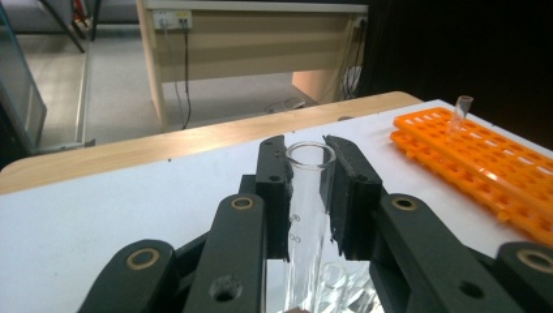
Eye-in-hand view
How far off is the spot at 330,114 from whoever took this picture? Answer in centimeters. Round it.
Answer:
58
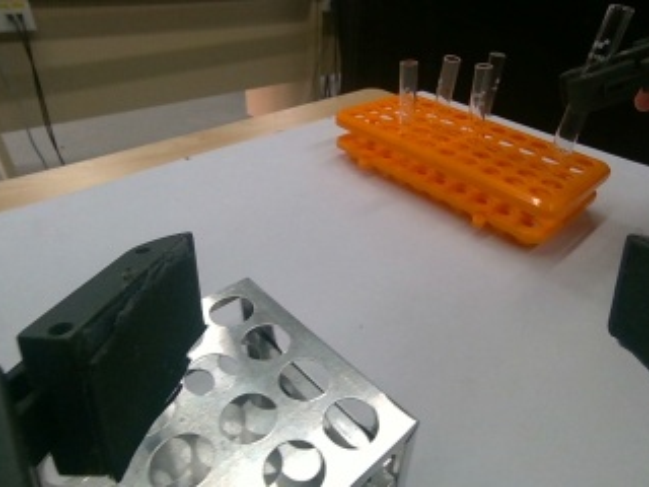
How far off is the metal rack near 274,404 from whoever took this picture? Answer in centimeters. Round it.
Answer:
15
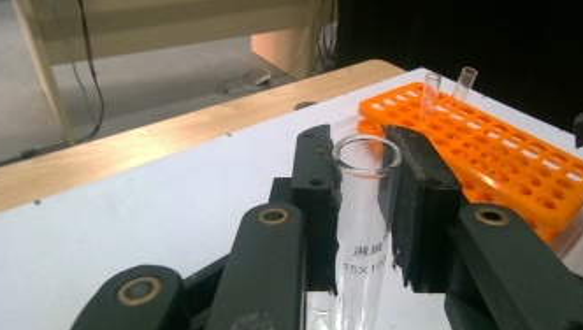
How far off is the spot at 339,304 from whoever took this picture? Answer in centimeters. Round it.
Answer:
10
